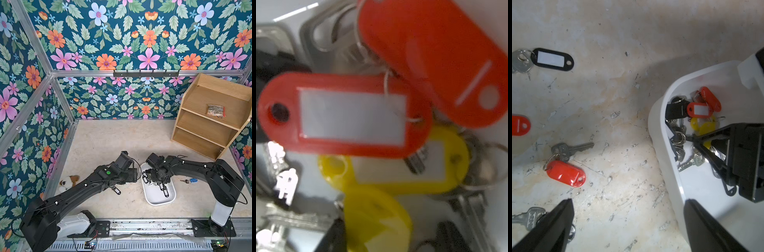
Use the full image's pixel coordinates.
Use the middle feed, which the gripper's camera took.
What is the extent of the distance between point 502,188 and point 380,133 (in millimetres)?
47

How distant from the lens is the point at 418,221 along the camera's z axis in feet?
0.315

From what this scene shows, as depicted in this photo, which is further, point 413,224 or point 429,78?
point 413,224

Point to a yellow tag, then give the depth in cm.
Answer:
[377, 232], 9.0 cm

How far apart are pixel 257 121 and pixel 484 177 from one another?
0.237 ft

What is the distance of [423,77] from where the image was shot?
6.7 centimetres

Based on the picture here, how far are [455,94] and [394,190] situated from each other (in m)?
0.036

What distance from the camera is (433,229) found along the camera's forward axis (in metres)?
0.097

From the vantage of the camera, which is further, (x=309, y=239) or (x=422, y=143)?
(x=309, y=239)

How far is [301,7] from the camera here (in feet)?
0.233

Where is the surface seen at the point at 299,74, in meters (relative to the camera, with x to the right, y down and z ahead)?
(-0.022, -0.013, 0.070)

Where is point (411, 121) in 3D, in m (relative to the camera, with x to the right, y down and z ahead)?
(0.008, -0.001, 0.073)

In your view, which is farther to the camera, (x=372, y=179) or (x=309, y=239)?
(x=309, y=239)

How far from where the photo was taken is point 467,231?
0.314 ft

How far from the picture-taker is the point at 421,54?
2.59 inches

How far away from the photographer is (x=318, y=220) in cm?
10.0

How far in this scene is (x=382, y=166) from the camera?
83 millimetres

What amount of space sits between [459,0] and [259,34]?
58 mm
